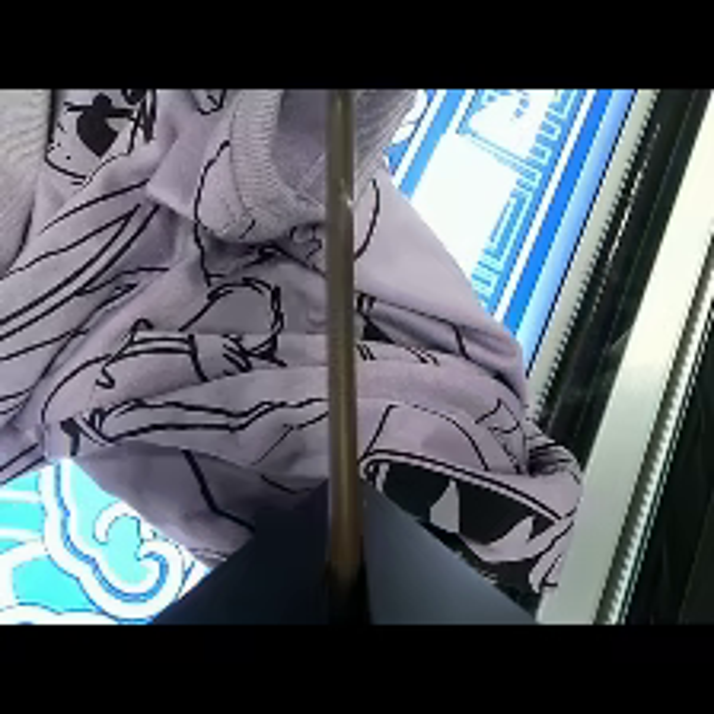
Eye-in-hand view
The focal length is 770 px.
Given the spot at pixel (202, 269) and the spot at pixel (623, 333), the farther one from the lens is the spot at pixel (623, 333).
In camera coordinates, the spot at pixel (482, 278) has a depth of 0.38 m.
The camera is separated from the spot at pixel (425, 135) by 0.40 m.
As far as I can tell, the spot at pixel (495, 250) is 0.39 m from the camera.
The range from the camera to the spot at pixel (581, 466) is 0.37 m.
